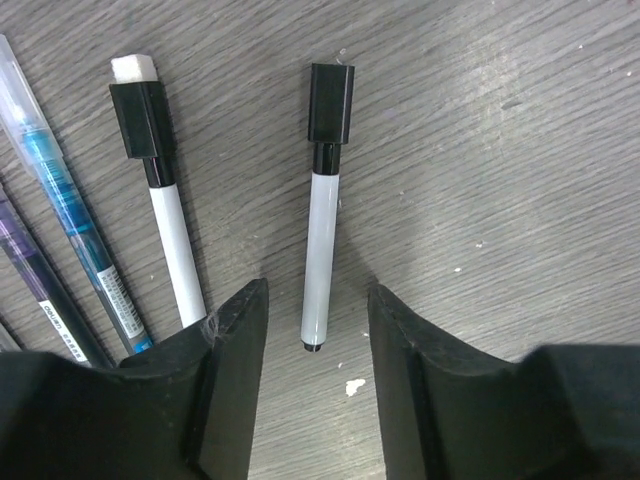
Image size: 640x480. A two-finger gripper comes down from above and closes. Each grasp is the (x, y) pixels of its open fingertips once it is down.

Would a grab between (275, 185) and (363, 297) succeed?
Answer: No

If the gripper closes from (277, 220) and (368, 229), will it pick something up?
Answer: Yes

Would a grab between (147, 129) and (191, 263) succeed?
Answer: No

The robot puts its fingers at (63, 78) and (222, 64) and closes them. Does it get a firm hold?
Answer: Yes

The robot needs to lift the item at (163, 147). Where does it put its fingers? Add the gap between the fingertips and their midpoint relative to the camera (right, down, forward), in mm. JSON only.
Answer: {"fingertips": [[129, 204], [214, 201]], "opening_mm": 31, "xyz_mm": [-53, -14, 139]}

